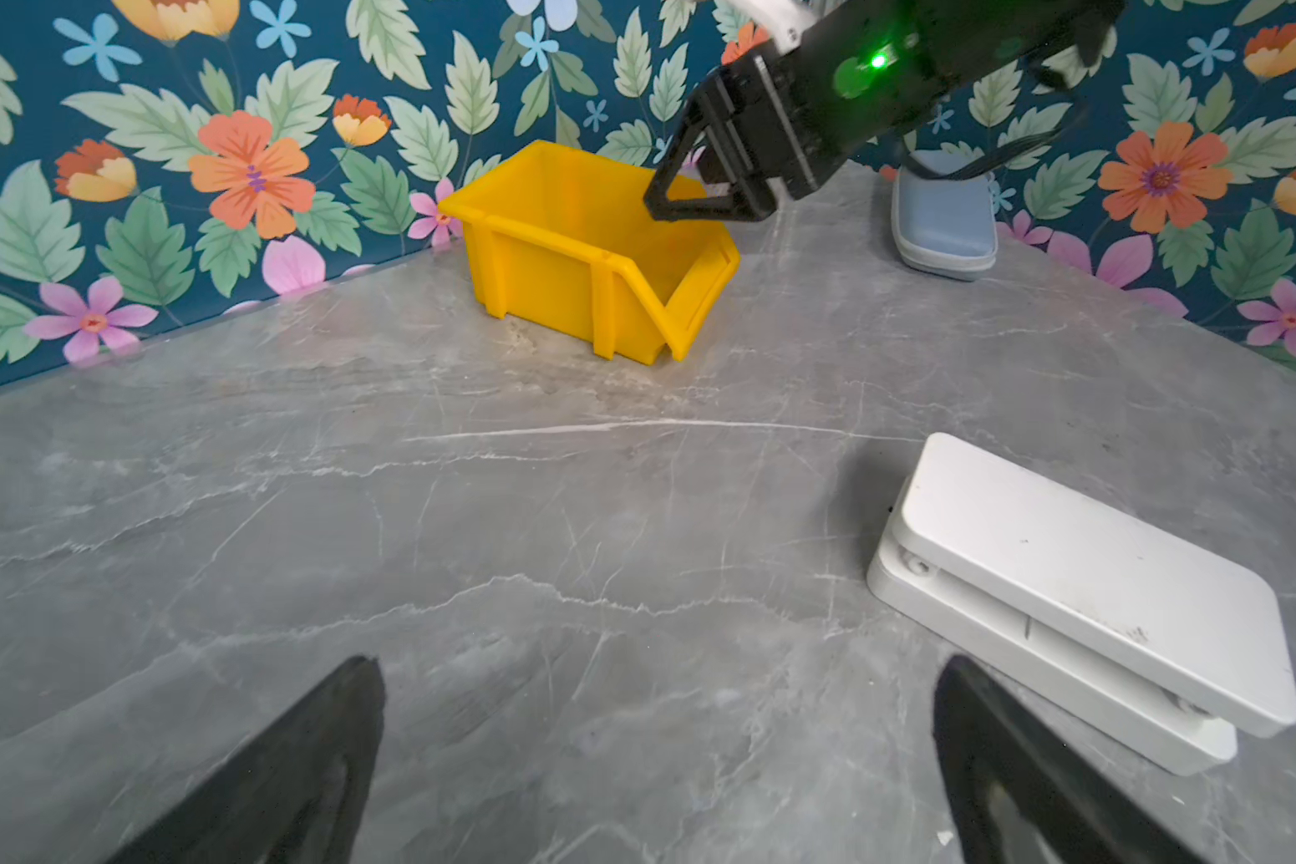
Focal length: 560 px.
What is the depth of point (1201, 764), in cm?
22.1
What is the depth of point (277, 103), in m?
0.385
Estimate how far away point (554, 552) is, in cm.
28.8
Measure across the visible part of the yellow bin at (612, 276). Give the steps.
Actual size ≈ 13.3 cm
Opposite edges: (555, 329), (617, 162)
Size in pixels = √((617 − 555)² + (329 − 162)²) = 178 px
